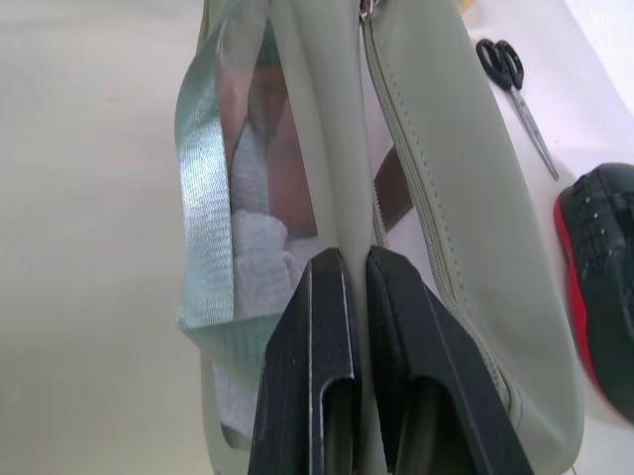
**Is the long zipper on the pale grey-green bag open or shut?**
The zipper is open, with a gap showing between its two sides.

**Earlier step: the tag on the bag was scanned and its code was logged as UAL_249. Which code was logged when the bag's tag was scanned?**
The code logged for the bag's tag was UAL_249.

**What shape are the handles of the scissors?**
Rounded loops

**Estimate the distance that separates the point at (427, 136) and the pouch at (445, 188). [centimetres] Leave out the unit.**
1.6

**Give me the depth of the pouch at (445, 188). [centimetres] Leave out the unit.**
10.8

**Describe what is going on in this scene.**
A dark two-fingered gripper is pinching the edge of a pale grey-green bag with a clear window, through which light-coloured cloth can be seen. The bag is on a pale surface, with a pair of scissors and a black and red object off to the right.

